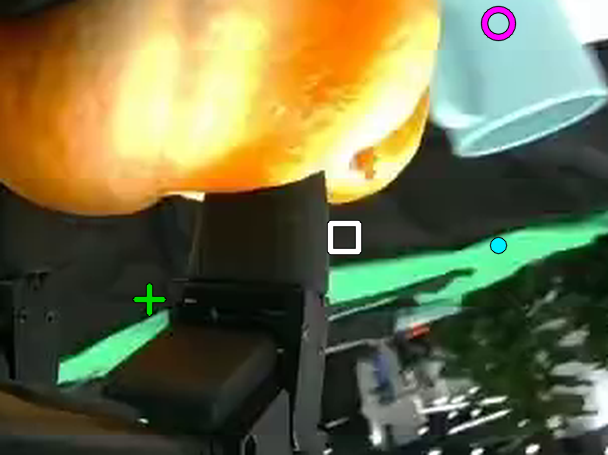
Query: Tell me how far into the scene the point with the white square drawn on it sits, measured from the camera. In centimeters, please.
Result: roughly 85.3cm
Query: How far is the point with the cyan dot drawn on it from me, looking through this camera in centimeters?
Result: roughly 99.2cm
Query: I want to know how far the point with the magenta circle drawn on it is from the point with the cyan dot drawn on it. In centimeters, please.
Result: roughly 62.4cm
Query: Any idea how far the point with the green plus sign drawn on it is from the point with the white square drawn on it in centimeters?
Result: roughly 21.8cm
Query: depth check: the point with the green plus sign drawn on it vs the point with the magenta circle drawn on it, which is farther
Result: the point with the green plus sign drawn on it
